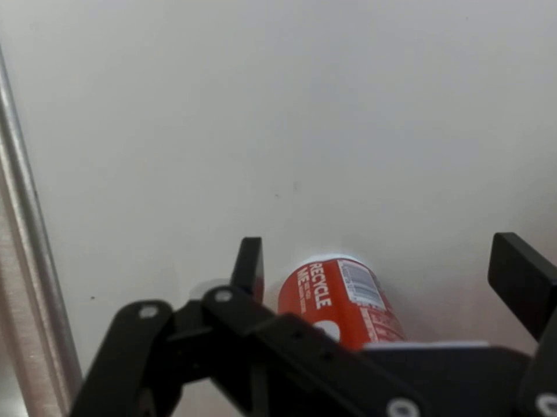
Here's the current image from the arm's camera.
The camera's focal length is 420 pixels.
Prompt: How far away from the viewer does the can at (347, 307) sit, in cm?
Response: Estimated at 17 centimeters.

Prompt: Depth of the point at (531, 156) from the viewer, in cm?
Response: The point at (531, 156) sits about 21 centimeters away.

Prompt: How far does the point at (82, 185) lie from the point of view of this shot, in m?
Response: It's about 0.22 meters away.

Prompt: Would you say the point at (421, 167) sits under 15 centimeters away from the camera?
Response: no

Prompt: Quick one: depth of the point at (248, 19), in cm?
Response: Around 19 centimeters.

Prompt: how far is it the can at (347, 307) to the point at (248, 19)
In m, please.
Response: roughly 0.14 meters

